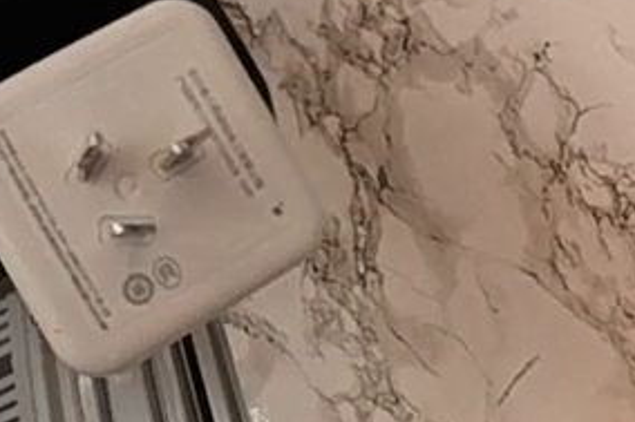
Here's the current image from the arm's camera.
Prompt: To look directly at the white charger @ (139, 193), should a person facing the camera head-on turn left or right?
[A] left
[B] right
Response: [B]

Prompt: Which side edge, left or right, could the white charger reach only after the longer sideways trip?
[A] left
[B] right
Response: [B]

